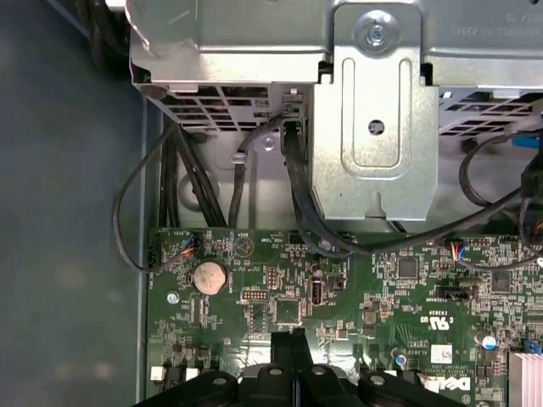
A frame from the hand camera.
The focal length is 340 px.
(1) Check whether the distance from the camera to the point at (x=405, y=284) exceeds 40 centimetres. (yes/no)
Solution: no
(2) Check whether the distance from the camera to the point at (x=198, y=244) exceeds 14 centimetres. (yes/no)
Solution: yes
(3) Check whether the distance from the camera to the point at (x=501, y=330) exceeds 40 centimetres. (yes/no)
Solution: no
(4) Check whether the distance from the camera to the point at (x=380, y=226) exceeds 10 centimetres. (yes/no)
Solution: yes
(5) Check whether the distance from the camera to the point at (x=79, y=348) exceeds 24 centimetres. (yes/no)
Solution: no
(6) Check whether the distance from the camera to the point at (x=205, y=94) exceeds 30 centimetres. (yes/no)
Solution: no
